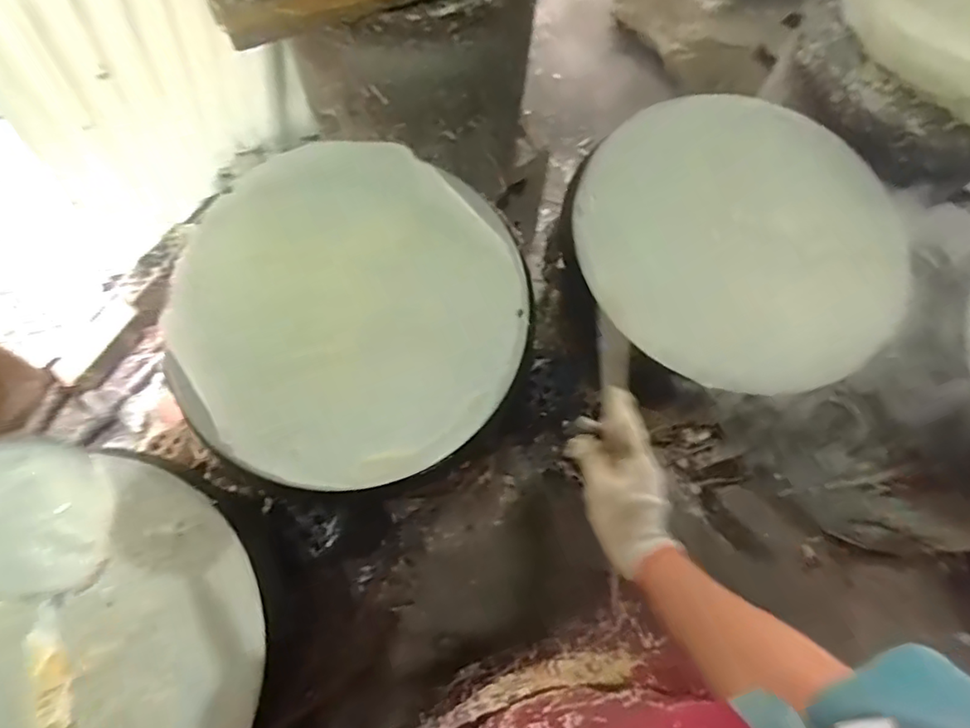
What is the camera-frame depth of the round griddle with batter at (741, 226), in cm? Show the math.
Edges: (574, 244), (909, 244)
Actual size parallel to the image plane ≈ 38.9 cm
Size in pixels = 909 − 574 = 335 px
Focal length ≈ 590 px
Distance = focal length × actual size / size in pixels = 590 × 38.9 / 335 = 68.5 cm
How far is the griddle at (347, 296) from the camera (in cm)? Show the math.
Edges: (160, 316), (531, 316)
Actual size parallel to the image plane ≈ 40.2 cm
Size in pixels = 531 − 160 = 371 px
Distance = focal length × actual size / size in pixels = 590 × 40.2 / 371 = 63.9 cm
